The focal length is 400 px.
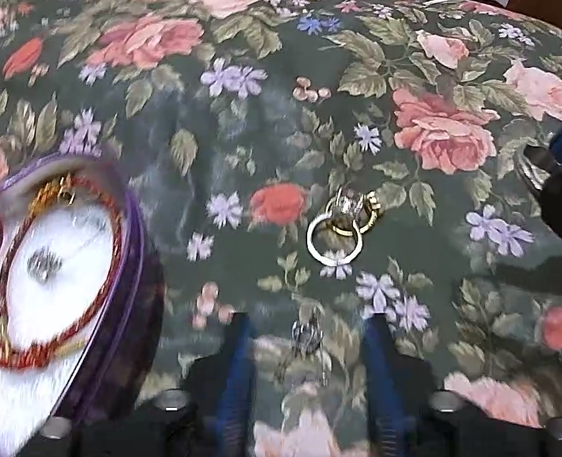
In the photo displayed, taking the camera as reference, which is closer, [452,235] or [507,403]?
[507,403]

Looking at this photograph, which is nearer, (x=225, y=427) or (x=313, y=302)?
(x=225, y=427)

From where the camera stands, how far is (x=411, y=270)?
14.4cm

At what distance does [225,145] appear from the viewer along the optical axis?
163 mm

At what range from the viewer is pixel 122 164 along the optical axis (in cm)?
15.9

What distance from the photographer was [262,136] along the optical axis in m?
0.166

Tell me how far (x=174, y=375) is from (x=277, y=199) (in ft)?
0.260

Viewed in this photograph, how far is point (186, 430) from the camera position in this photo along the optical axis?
7.4 centimetres

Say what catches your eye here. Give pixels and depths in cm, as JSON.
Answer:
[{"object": "purple heart-shaped tin", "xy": [129, 263], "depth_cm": 10.5}]

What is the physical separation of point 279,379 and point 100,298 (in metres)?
0.059

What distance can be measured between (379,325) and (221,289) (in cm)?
5.5

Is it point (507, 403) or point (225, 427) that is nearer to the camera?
point (225, 427)

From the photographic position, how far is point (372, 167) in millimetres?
172

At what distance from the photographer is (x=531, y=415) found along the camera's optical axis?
10.5 cm

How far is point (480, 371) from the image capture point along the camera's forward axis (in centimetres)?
11.9

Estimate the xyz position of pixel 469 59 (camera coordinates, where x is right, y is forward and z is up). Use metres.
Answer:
(0.111, 0.203, 0.102)

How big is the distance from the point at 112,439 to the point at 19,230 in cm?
8.6

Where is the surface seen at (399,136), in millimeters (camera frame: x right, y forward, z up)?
(56, 181, 44)
